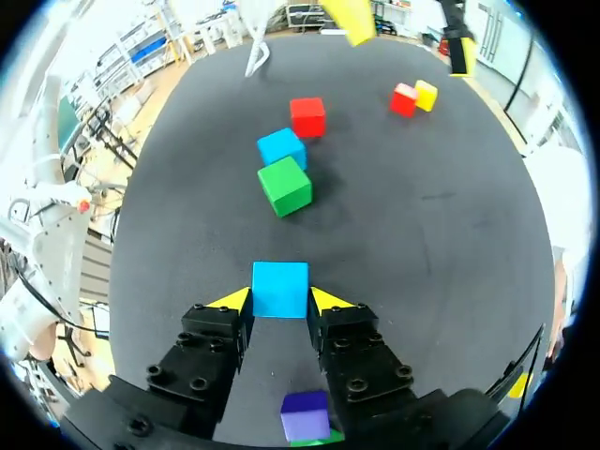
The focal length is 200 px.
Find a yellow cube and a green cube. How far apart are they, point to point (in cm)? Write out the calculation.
Yellow cube: pixel (427, 93), depth ~ 17.1 cm
Green cube: pixel (286, 183), depth ~ 13.7 cm
Offset in the image plane ~ 23.3 cm
Depth offset = 17.1 - 13.7 = 3.4 cm
Total distance = sqrt(offset in the image plane**2 + depth offset**2) = sqrt(23.3**2 + 3.4**2) = 23.5 cm
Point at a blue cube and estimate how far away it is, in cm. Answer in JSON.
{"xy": [279, 283], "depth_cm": 9.9}
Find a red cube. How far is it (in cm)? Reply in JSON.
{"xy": [307, 110], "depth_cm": 16.6}
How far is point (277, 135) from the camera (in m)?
0.156
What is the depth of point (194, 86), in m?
0.283
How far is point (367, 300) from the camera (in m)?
0.126
